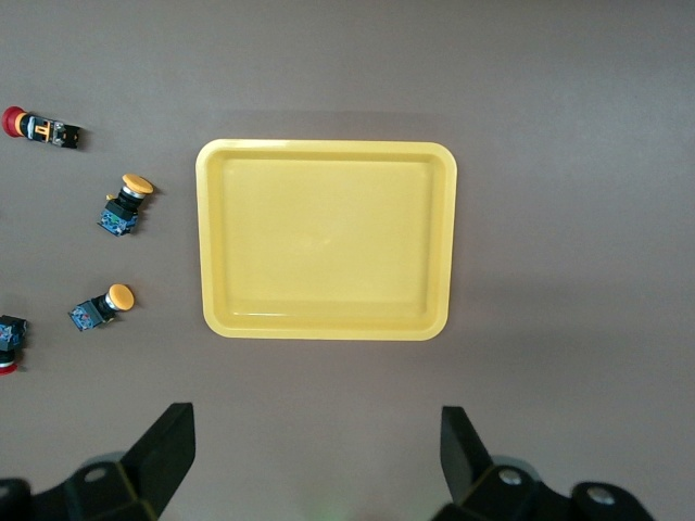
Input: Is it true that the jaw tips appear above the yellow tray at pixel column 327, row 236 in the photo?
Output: No.
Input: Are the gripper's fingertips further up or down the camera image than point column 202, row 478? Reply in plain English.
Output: The gripper's fingertips are further up in the camera image.
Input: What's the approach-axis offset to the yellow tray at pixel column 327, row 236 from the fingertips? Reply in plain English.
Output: Close to 42.7 cm.
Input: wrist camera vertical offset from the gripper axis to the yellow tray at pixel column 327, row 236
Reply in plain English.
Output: It's 4.7 cm up.
